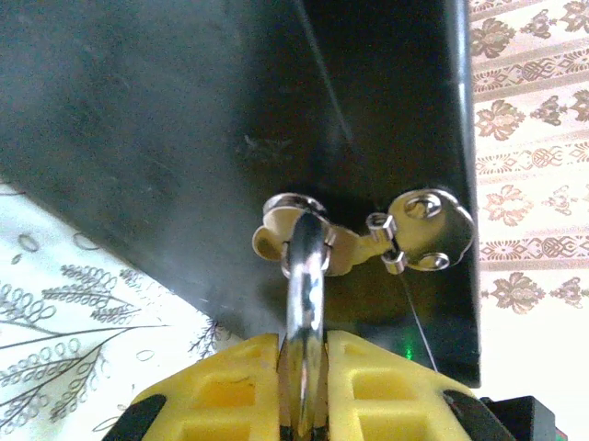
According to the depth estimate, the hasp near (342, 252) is 7.5 centimeters from the camera.
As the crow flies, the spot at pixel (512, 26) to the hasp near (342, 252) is 69.3 centimeters.
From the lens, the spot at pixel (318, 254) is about 6.7 centimeters away.
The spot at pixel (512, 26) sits 58.1 centimeters from the camera.
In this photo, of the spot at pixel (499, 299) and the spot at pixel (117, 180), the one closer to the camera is the spot at pixel (117, 180).
